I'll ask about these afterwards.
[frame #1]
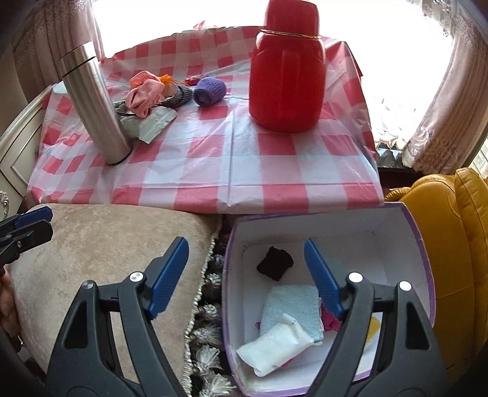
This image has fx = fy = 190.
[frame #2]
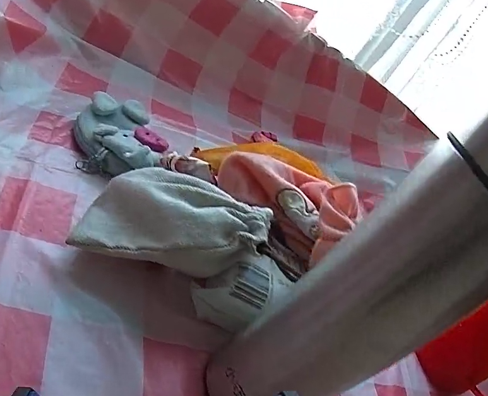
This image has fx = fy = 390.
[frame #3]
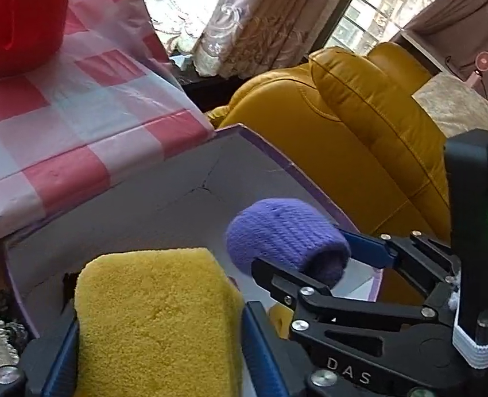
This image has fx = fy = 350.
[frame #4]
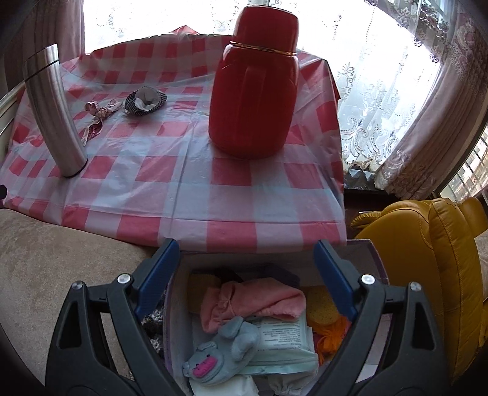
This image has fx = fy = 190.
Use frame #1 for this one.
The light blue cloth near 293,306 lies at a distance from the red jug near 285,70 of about 0.328 m.
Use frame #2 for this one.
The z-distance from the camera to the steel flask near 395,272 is 0.139 m.
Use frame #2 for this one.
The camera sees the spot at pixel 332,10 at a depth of 0.645 m.
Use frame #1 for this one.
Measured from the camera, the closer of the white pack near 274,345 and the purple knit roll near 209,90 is the white pack.
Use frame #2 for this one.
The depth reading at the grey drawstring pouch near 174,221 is 0.217 m.
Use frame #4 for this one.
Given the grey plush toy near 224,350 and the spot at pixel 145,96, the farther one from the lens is the spot at pixel 145,96.
